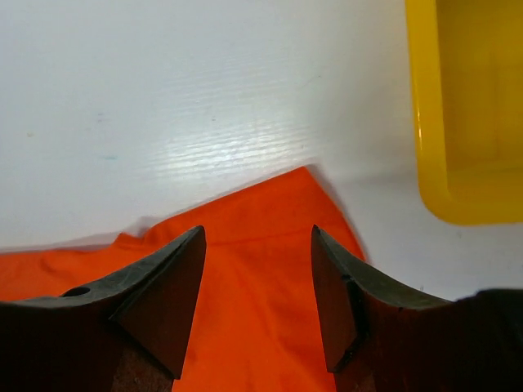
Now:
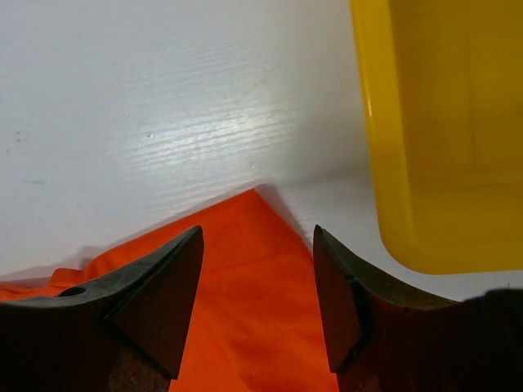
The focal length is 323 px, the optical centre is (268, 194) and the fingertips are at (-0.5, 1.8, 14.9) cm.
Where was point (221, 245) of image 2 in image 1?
[270, 215]
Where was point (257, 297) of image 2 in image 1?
[298, 263]
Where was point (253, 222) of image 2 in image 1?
[301, 195]
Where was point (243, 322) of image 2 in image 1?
[284, 286]
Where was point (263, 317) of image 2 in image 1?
[302, 282]
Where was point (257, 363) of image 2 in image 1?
[294, 326]
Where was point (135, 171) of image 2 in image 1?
[198, 149]
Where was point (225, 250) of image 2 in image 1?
[274, 220]
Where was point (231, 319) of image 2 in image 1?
[273, 283]
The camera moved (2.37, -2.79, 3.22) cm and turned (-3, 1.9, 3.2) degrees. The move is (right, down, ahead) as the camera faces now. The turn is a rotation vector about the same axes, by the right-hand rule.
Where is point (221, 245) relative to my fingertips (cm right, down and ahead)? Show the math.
Same point in image 1: (270, 215)
Lens distortion: small
Without the rotation = (270, 215) rotated by (3, -1.9, -3.2) degrees = (260, 198)
Parallax in y = 198 - 245 = -47 px
Pixels from centre = 198 - 194 = 4 px
Depth = (focal length * move down - pixels from centre * move ahead) / parallax = (323 * (-2.79) - 4 * 3.22) / (-47) = (-901.17 - 12.88) / (-47) = -914.05 / (-47) = 19.4 cm
Right of the camera = (x - centre x) * depth / focal length = (221 - 268) * 19.4 / 323 = -2.8 cm
Down from the camera = (y - centre y) * depth / focal length = (245 - 194) * 19.4 / 323 = 3.1 cm
From the fingertips = (right, down, depth) - fingertips = (-2.8, 3.1, 19.4) - (-0.5, 1.8, 14.9) = (-2.3, 1.3, 4.5) cm
Would the fingertips close on that exact spot? no
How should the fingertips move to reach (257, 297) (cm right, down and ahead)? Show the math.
Same point in image 1: (298, 263)
Lens distortion: small
Without the rotation = (298, 263) rotated by (3, -1.9, -3.2) degrees = (290, 244)
Parallax in y = 244 - 297 = -53 px
Pixels from centre = 244 - 194 = 50 px
Depth = (focal length * move down - pixels from centre * move ahead) / parallax = (323 * (-2.79) - 50 * 3.22) / (-53) = (-901.17 - 161) / (-53) = -1062.17 / (-53) = 20.0 cm
Right of the camera = (x - centre x) * depth / focal length = (257 - 268) * 20.0 / 323 = -0.7 cm
Down from the camera = (y - centre y) * depth / focal length = (297 - 194) * 20.0 / 323 = 6.4 cm
From the fingertips = (right, down, depth) - fingertips = (-0.7, 6.4, 20.0) - (-0.5, 1.8, 14.9) = (-0.2, 4.6, 5.1) cm
Would the fingertips close on that exact spot? no
